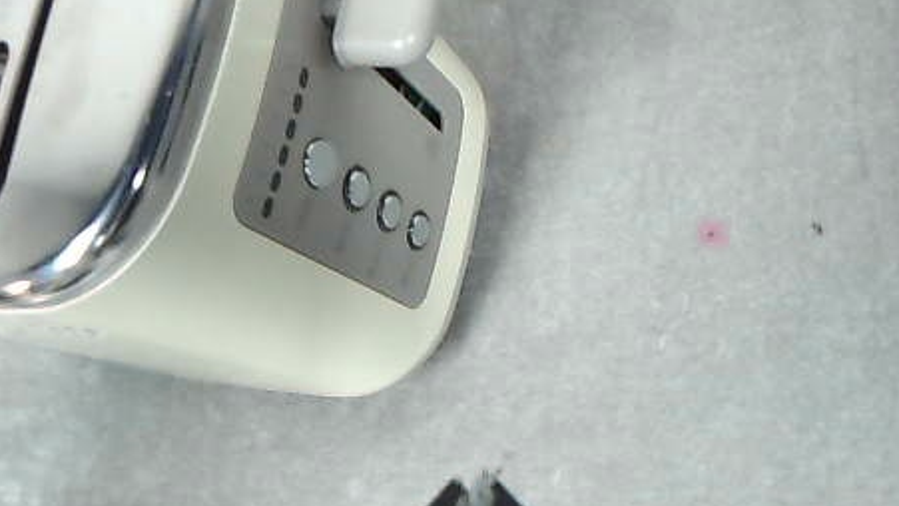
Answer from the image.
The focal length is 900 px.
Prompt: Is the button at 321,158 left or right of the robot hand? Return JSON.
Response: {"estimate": "left"}

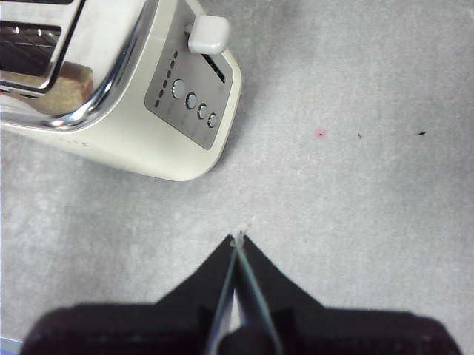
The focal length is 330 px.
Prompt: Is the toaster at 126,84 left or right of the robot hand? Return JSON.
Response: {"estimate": "left"}

